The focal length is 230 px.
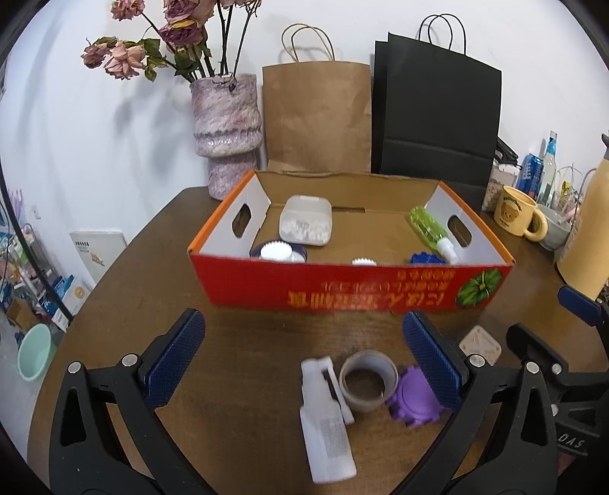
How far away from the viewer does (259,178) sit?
14.70 inches

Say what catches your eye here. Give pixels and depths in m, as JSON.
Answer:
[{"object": "grey tape roll", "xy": [367, 381], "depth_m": 0.161}, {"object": "white spray bottle", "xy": [326, 423], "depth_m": 0.115}, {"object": "brown table", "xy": [236, 324], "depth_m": 0.210}]

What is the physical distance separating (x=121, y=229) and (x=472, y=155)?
3.246 ft

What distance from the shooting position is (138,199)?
0.558m

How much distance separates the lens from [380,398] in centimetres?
12.8

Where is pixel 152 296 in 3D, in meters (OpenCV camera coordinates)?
(-0.180, 0.065, 0.233)

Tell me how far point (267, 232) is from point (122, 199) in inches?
22.25

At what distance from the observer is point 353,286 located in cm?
19.1

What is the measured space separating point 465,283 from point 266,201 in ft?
1.030

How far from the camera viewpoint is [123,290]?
23.5 centimetres

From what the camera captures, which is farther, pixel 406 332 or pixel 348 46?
pixel 348 46

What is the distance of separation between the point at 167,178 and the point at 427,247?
0.598 metres

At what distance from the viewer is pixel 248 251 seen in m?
0.289

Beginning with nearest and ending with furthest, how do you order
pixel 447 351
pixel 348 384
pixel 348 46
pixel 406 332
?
pixel 447 351
pixel 406 332
pixel 348 384
pixel 348 46

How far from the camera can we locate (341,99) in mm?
359

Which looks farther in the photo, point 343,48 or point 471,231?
point 343,48

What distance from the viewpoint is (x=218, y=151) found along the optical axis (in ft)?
1.176

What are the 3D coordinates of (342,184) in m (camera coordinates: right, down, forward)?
(0.065, -0.093, 0.371)
